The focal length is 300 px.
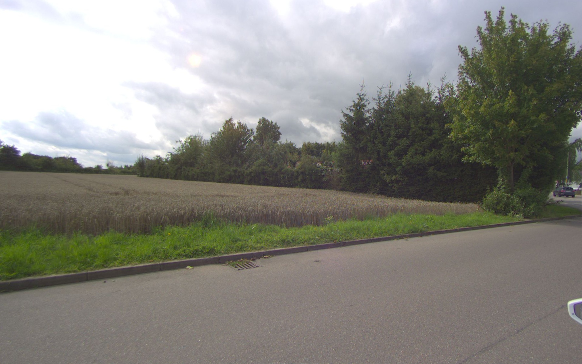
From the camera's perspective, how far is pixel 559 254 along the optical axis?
654cm

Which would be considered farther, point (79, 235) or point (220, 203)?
point (220, 203)

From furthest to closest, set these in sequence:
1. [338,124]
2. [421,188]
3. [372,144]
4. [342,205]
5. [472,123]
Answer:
[338,124] > [372,144] > [421,188] > [472,123] > [342,205]

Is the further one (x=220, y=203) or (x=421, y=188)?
(x=421, y=188)

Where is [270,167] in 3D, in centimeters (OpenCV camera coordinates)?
(-270, -183, 3485)

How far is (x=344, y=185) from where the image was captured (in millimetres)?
26656

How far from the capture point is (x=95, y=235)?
553 centimetres

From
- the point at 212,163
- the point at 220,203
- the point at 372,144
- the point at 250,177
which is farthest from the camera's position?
the point at 212,163

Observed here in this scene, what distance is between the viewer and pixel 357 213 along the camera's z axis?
10026mm

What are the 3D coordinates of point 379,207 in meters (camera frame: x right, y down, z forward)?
(3.23, 0.83, 11.21)

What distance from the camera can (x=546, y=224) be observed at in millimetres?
11399

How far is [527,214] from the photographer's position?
13.5 meters

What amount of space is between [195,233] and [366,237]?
413 centimetres

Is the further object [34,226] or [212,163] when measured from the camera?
[212,163]

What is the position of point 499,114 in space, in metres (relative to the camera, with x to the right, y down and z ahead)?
(9.35, -3.02, 13.54)

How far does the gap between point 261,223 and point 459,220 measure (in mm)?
7325

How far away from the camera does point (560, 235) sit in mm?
8999

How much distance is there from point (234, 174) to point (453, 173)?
28084 mm

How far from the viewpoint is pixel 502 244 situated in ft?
24.4

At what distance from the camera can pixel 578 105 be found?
13.4 meters

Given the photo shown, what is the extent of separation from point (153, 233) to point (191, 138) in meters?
56.9

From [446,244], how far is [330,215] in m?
3.39

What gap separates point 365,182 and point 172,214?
2014 centimetres
